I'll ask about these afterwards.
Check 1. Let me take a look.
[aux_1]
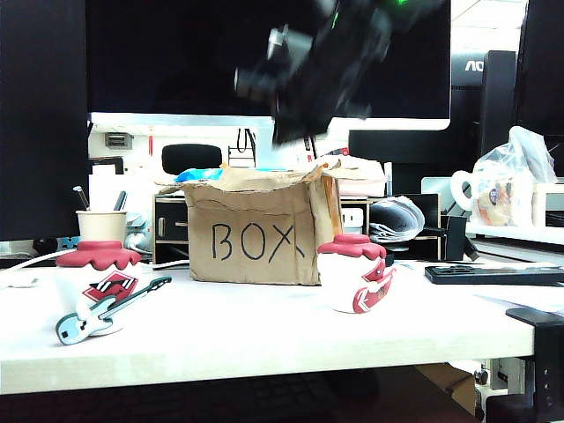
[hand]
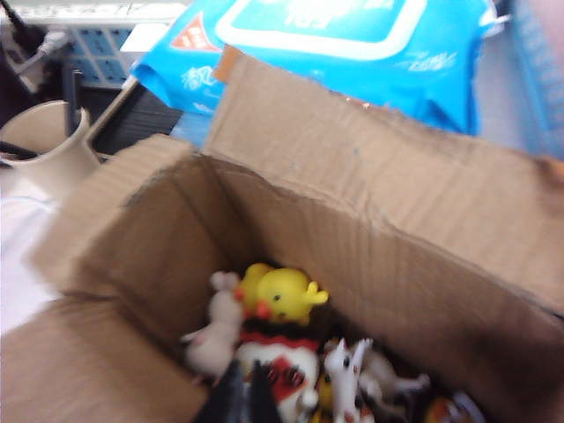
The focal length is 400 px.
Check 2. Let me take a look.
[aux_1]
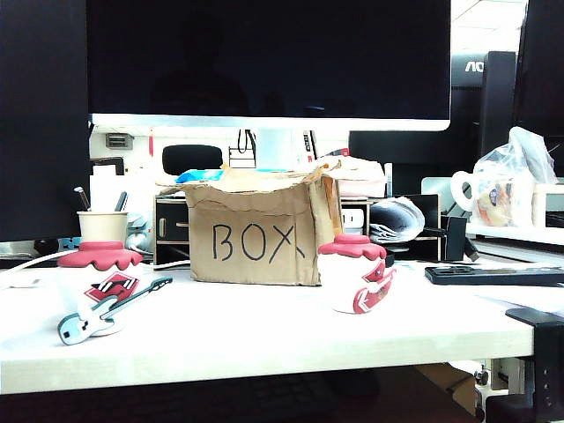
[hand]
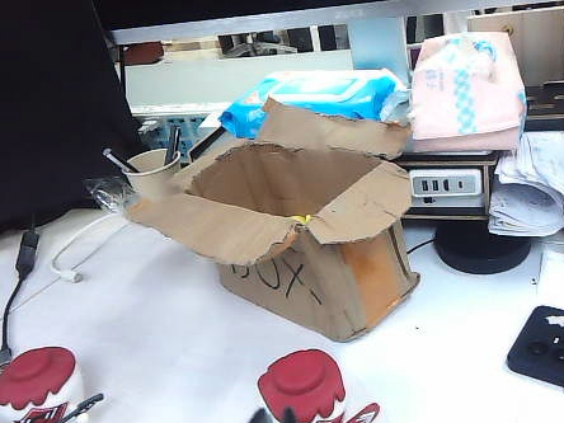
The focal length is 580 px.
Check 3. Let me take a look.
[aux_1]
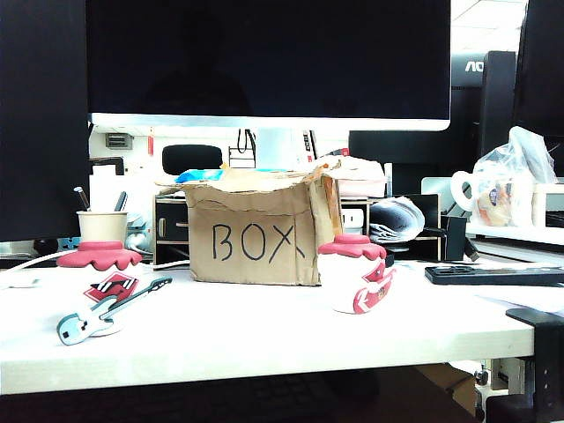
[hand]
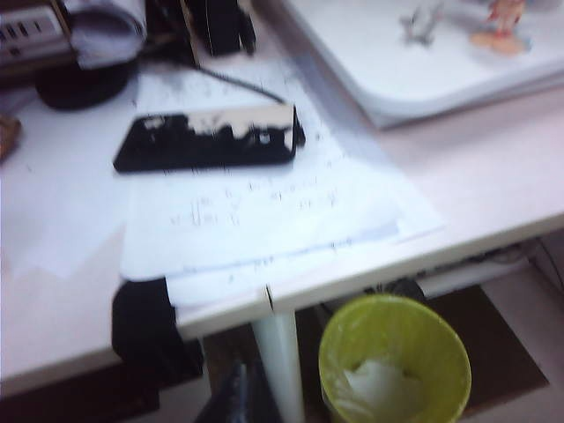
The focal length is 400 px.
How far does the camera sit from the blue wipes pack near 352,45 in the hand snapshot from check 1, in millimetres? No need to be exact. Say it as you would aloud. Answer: two hundred seven millimetres
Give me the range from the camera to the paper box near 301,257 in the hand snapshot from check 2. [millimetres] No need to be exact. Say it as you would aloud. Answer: five hundred twelve millimetres
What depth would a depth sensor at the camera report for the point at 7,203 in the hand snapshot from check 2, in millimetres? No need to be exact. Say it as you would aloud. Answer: seven hundred ninety-eight millimetres
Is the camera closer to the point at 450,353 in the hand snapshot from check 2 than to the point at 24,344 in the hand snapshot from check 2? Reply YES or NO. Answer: YES
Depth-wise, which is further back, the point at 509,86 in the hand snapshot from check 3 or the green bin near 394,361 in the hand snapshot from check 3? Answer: the green bin near 394,361 in the hand snapshot from check 3
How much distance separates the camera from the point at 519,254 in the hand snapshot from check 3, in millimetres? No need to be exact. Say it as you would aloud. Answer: one thousand one hundred fifteen millimetres
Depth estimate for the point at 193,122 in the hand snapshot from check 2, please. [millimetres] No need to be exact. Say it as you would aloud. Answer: nine hundred thirty-five millimetres
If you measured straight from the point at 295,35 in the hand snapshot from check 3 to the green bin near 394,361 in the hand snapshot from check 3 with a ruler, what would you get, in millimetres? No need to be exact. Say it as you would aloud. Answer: six hundred sixty-four millimetres
